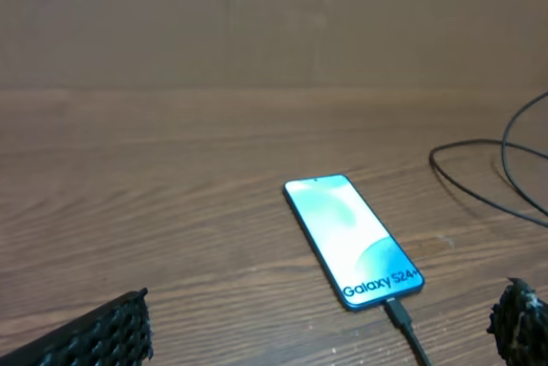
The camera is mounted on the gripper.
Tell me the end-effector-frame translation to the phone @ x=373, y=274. Right by 0.050 metres; down by 0.112 metres; forward by 0.149 metres.
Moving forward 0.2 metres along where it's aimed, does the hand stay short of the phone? No.
